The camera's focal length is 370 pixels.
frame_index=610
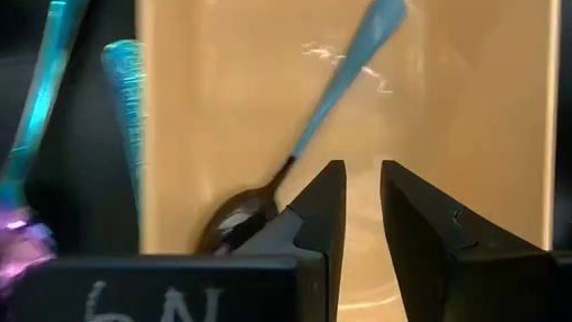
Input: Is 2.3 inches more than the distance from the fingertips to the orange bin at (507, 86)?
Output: No.
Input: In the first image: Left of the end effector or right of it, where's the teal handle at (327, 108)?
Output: Left.
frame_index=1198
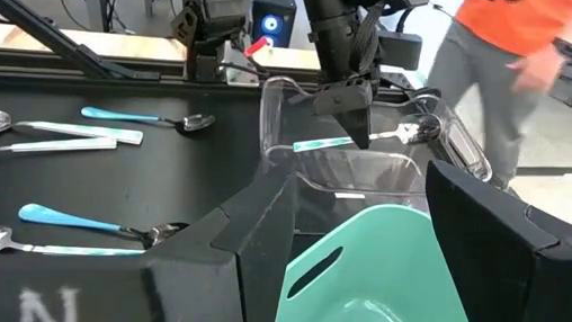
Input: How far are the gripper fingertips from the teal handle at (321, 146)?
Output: Roughly 16.6 inches.
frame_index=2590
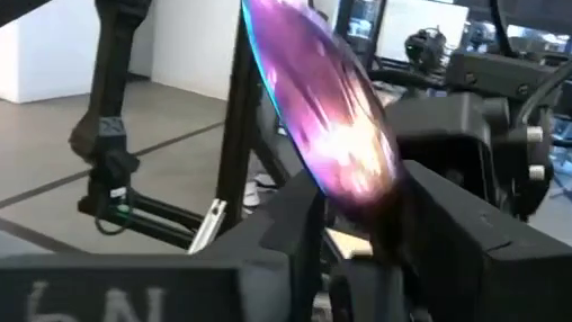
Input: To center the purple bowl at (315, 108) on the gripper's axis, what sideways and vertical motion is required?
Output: 0.6 inches left, then 1.1 inches up.
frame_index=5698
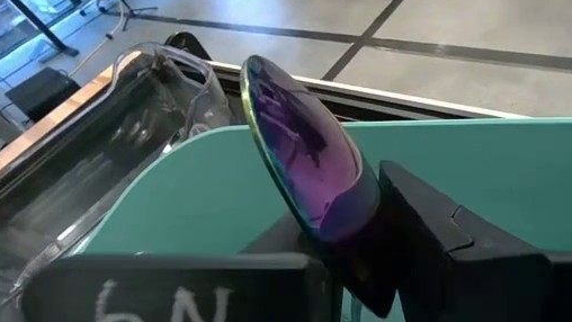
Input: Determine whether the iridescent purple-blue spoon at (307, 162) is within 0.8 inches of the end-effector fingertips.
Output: No.
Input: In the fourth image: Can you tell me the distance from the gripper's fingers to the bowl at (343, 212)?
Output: Roughly 1.5 inches.
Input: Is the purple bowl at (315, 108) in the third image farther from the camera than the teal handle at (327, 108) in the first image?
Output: No.
